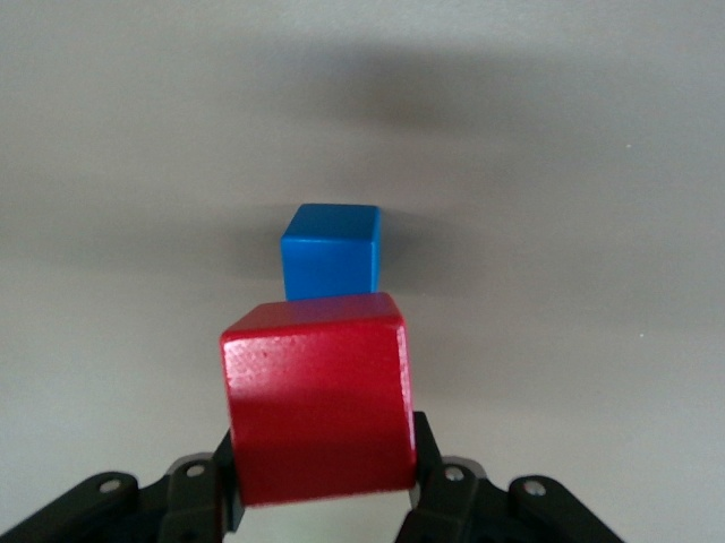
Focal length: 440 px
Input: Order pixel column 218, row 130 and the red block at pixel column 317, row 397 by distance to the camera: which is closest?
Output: the red block at pixel column 317, row 397
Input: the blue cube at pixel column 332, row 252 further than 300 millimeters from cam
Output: no
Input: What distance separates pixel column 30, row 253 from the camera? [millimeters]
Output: 298 millimeters
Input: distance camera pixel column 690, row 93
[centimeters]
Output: 22.0 centimeters
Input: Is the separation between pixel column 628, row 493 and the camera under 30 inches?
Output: yes
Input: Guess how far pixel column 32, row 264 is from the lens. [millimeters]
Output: 302 millimeters
